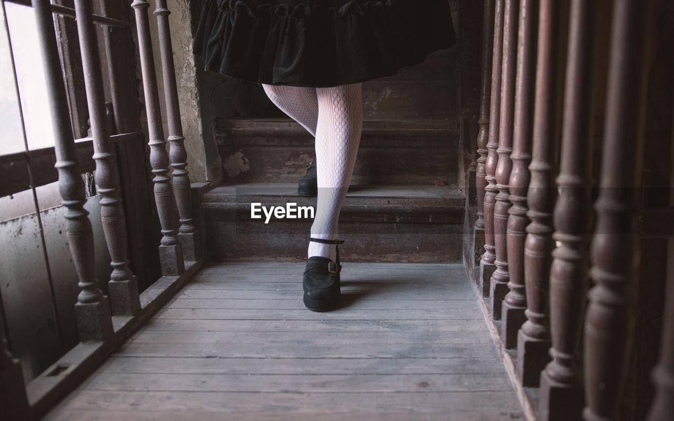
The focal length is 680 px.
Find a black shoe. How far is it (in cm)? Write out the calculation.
Pixel: (322, 280)
Endpoints: (319, 310), (326, 240)
Size in the image = sqrt((326 - 319)^2 + (310 - 240)^2) = 70 px
True size ≈ 15.2 cm
Depth = focal length * true size / size in the image = 680 * 15.2 / 70 = 147.7 cm
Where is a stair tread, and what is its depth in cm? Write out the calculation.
Pixel: (351, 196)
Endpoints: (204, 194), (462, 196)
Size in the image = sqrt((462 - 204)^2 + (196 - 194)^2) = 258 px
True size ≈ 65.0 cm
Depth = focal length * true size / size in the image = 680 * 65.0 / 258 = 171.3 cm
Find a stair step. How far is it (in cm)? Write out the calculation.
Pixel: (359, 223)
Endpoints: (206, 221), (462, 223)
Size in the image = sqrt((462 - 206)^2 + (223 - 221)^2) = 256 px
True size ≈ 64.1 cm
Depth = focal length * true size / size in the image = 680 * 64.1 / 256 = 170.3 cm
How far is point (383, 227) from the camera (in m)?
1.693
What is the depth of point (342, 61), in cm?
136.6
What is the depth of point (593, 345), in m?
0.939
